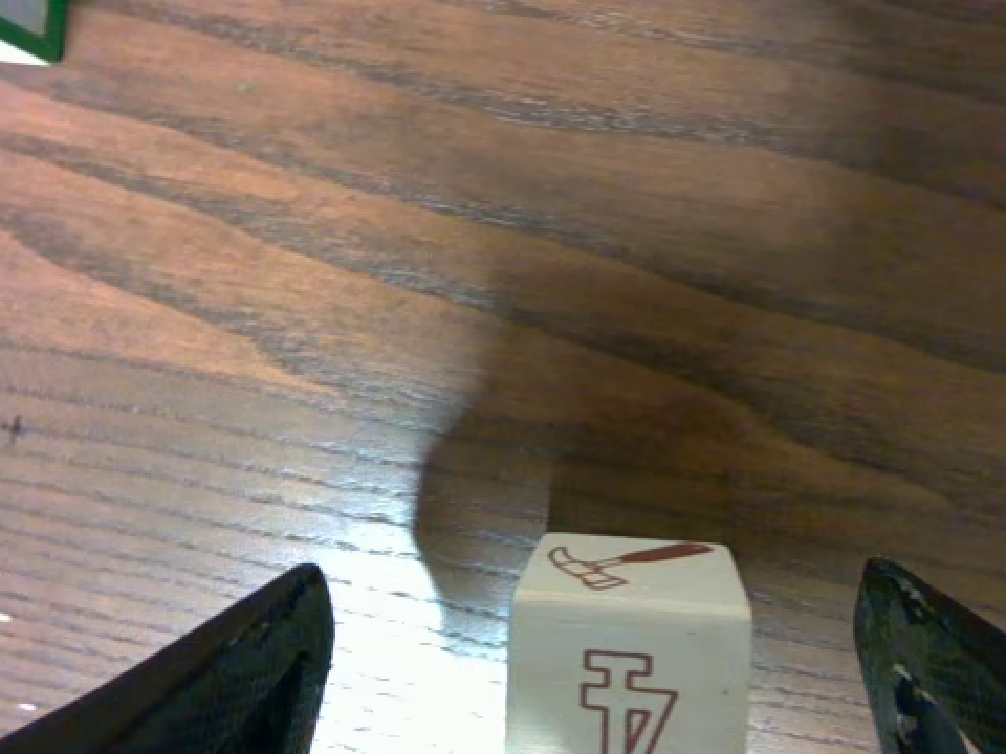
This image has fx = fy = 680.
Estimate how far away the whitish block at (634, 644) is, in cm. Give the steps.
Physical span ≈ 2.9 cm
Edge pixels: (510, 644), (749, 644)
Span in pixels = 749 − 510 = 239 px
Depth = focal length × physical span ÷ span in pixels = 680 × 2.9 ÷ 239 = 8.3 cm
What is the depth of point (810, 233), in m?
0.110
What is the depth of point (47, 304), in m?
0.123
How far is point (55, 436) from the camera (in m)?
0.124
